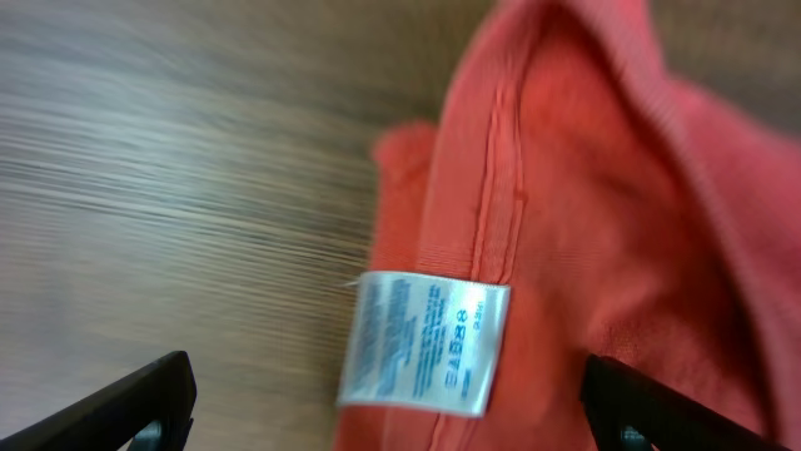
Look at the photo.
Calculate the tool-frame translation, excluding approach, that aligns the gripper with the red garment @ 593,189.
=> The gripper should go 6.6 cm to the right and 2.5 cm up.
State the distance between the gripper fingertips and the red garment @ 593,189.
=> It's 9.1 cm.
